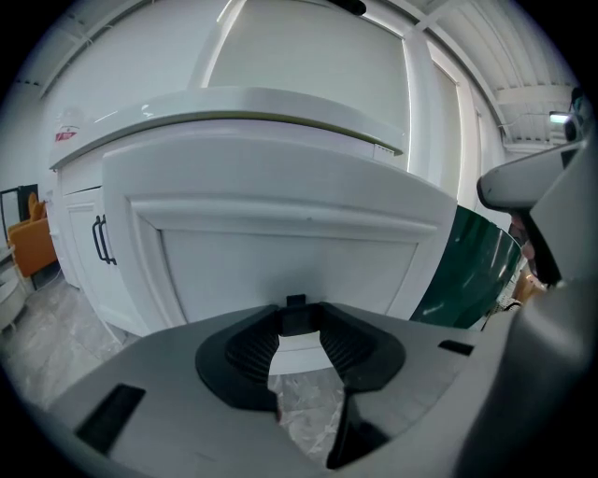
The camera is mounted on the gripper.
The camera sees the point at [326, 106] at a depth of 0.176 m.
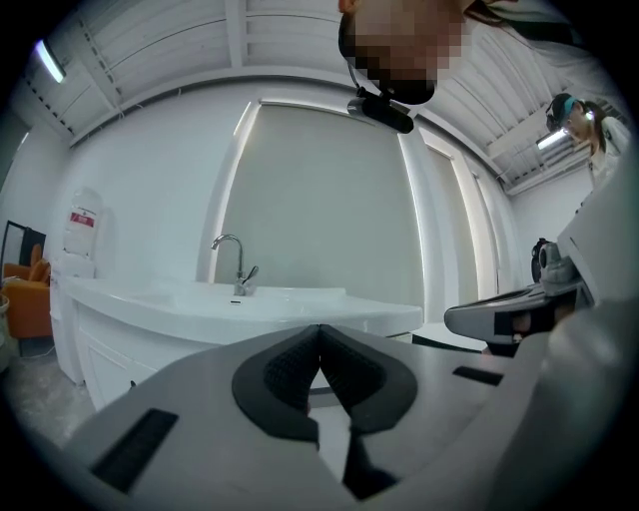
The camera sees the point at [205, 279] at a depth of 0.704 m.
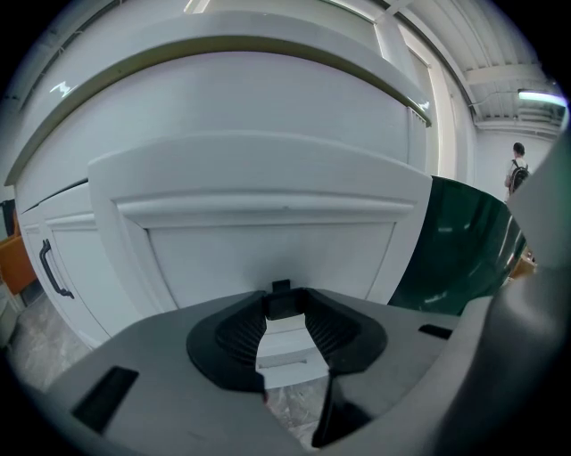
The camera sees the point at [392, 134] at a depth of 0.107 m.
